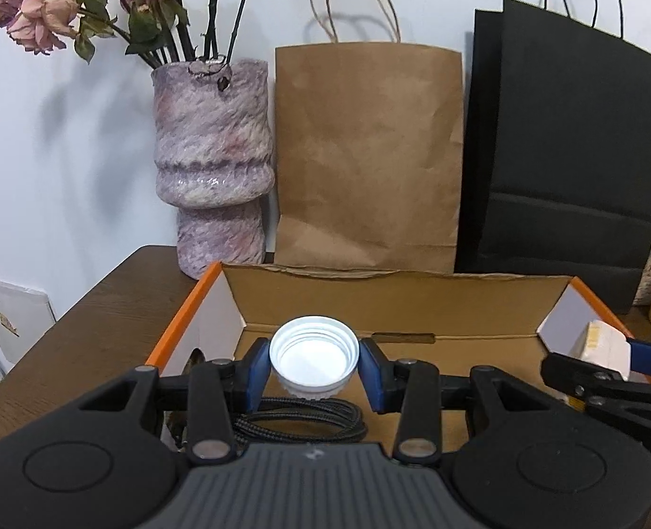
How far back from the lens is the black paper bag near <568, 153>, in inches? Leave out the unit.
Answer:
10.9
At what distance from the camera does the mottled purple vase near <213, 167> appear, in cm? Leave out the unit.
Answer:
31.3
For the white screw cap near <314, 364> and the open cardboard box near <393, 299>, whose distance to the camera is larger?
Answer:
open cardboard box
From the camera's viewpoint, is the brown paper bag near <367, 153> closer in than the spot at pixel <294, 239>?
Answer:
Yep.
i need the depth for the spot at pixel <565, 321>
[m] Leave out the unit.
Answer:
0.267
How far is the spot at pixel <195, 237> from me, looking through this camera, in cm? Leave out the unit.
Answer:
36.2
